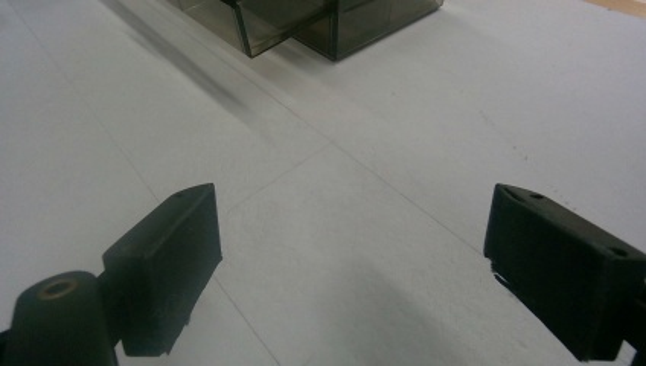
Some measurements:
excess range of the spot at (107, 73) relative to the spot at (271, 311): 100 mm
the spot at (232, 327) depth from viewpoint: 128 mm
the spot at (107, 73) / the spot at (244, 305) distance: 201 mm
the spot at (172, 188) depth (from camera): 170 mm
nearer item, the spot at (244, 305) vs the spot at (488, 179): the spot at (244, 305)
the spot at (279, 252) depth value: 148 mm
